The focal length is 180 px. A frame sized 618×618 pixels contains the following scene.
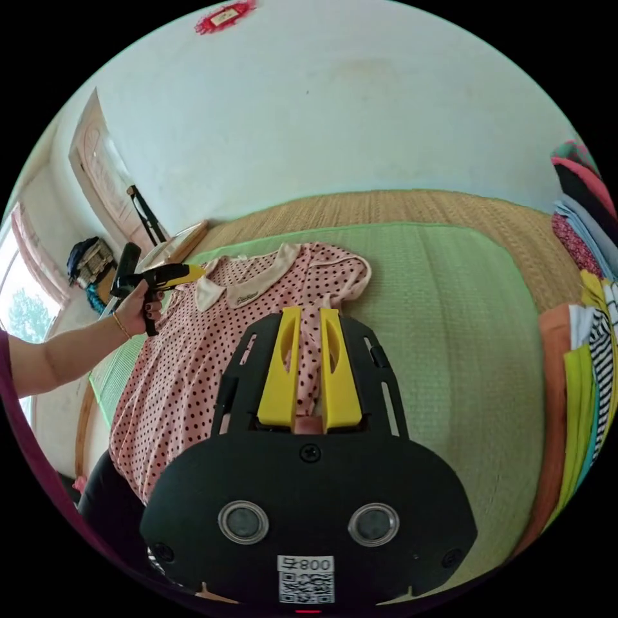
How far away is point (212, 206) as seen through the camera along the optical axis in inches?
33.49

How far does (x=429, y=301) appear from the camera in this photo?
10.59 inches

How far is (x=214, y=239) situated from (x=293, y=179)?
476mm

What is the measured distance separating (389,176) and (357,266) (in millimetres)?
545

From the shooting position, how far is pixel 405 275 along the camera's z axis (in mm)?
318

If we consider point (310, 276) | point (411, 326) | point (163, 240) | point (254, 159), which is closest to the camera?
point (411, 326)

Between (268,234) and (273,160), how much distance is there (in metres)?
0.380

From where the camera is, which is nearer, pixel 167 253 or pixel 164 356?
pixel 164 356

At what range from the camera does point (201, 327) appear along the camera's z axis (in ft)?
1.290

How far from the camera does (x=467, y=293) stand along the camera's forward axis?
0.252 m

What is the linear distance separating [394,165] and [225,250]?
2.448 ft

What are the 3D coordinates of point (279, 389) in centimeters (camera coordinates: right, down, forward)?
(-1.3, 3.1, 6.9)

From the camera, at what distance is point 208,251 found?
2.337 feet

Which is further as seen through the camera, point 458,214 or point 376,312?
point 458,214

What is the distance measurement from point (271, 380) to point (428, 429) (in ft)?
0.723

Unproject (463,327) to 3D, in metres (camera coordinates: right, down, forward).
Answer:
(0.242, 0.022, 0.224)

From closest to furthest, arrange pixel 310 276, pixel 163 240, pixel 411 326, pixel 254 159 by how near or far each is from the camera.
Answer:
pixel 411 326 < pixel 310 276 < pixel 254 159 < pixel 163 240

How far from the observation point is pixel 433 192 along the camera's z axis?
50.8cm

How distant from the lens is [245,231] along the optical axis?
2.283 ft

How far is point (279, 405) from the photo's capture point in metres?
0.063

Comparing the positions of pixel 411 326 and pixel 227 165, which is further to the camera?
pixel 227 165

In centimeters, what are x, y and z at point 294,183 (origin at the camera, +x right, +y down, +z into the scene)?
(-7.1, -58.0, 68.0)

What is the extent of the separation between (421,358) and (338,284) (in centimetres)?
19.3
